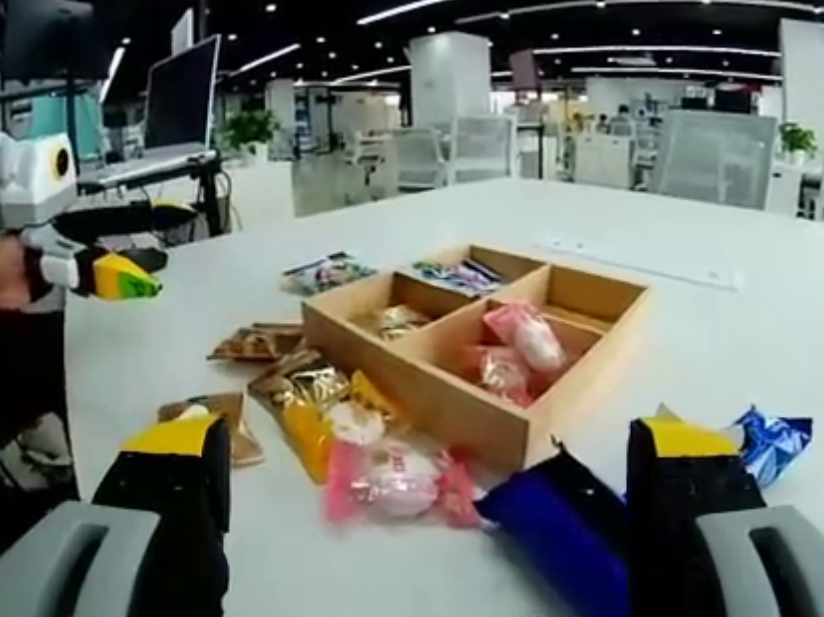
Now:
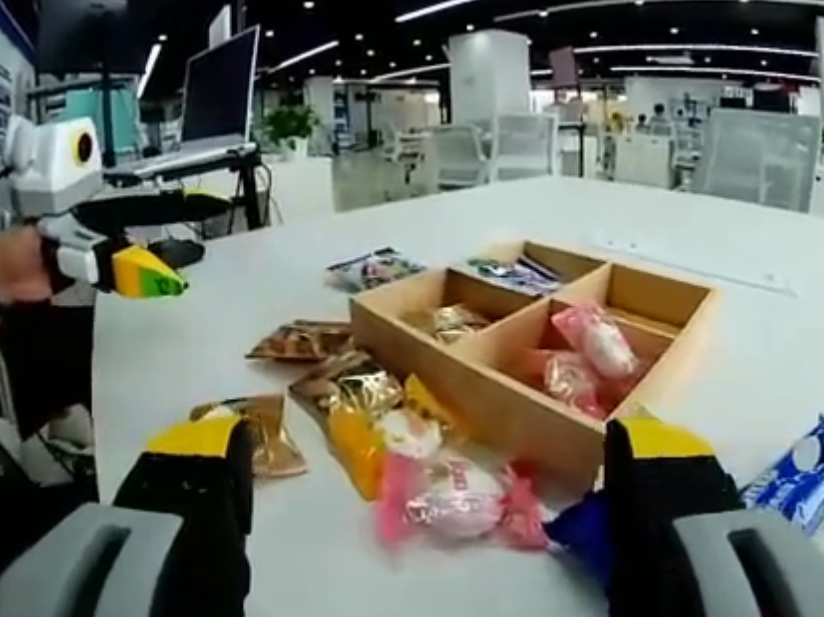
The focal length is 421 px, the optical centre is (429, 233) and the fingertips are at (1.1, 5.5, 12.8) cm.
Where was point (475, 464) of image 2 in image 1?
[414, 449]
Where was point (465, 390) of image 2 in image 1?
[406, 383]
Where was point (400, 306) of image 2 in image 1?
[348, 308]
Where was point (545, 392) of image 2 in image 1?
[479, 385]
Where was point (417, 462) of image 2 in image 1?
[361, 448]
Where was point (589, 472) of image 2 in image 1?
[517, 455]
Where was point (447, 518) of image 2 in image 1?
[387, 497]
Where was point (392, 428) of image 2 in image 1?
[339, 418]
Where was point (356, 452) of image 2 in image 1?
[307, 441]
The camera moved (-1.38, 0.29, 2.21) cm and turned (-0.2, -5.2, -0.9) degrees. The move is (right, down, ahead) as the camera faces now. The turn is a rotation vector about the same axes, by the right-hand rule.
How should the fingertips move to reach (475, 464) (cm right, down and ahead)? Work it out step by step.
Match in image 1: (414, 449)
Lens distortion: too large to triangulate
Depth ≈ 19.0 cm
Right of the camera ≈ 2.3 cm
Down from the camera ≈ 11.8 cm
From the fingertips = (right, down, depth) - fingertips = (2.3, 11.8, 19.0) - (1.1, 5.5, 12.8) = (1.2, 6.3, 6.2) cm
If I closed now, would that point be between the fingertips? no
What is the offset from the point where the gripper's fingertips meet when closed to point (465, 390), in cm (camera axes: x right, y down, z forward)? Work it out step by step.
Match in image 1: (406, 383)
Lens distortion: too large to triangulate
Depth ≈ 21.0 cm
Right of the camera ≈ 1.9 cm
Down from the camera ≈ 8.3 cm
From the fingertips = (right, down, depth) - fingertips = (1.9, 8.3, 21.0) - (1.1, 5.5, 12.8) = (0.8, 2.8, 8.2) cm
If I closed now, would that point be between the fingertips? no
